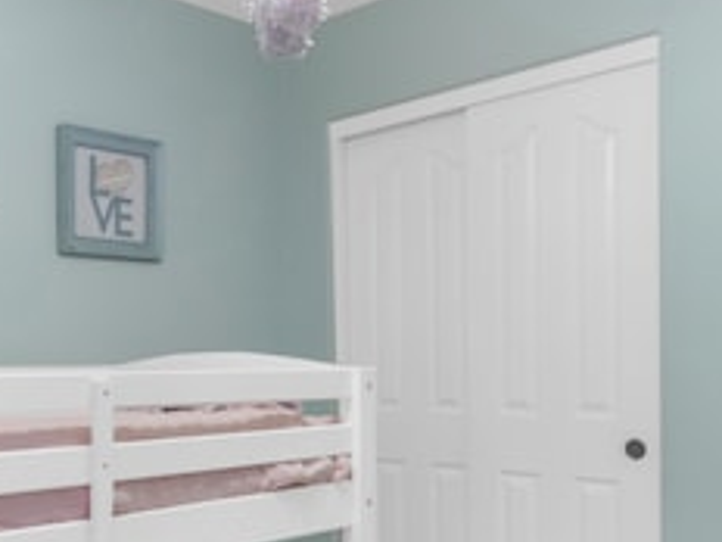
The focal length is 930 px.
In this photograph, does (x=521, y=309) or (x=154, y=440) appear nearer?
(x=154, y=440)

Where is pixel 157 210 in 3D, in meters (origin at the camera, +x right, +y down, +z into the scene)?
(-0.69, -0.20, 3.11)

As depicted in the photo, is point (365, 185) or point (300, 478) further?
point (365, 185)

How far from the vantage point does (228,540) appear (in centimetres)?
181

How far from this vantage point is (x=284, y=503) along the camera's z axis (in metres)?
1.96

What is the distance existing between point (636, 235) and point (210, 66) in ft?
5.01

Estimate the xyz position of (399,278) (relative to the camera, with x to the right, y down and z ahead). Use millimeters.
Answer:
(114, 39, 3370)

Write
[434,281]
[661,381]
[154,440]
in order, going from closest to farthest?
[154,440] → [661,381] → [434,281]

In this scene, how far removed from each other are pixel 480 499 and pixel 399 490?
1.11 feet

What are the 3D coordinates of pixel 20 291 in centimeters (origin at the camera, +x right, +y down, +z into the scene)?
(-102, 6, 268)

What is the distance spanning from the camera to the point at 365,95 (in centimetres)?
342

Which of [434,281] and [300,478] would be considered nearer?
[300,478]

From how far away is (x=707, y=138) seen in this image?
269cm

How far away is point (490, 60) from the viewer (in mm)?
3132

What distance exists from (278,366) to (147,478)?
0.59m

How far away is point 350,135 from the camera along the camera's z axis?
11.4 feet

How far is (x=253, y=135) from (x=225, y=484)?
1.94 meters

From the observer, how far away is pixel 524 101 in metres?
3.09

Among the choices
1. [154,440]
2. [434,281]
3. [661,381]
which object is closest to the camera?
[154,440]

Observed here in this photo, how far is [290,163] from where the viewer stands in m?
3.61

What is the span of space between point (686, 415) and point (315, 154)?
5.18 feet

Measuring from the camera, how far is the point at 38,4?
2798 millimetres

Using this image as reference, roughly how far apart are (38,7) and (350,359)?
160cm
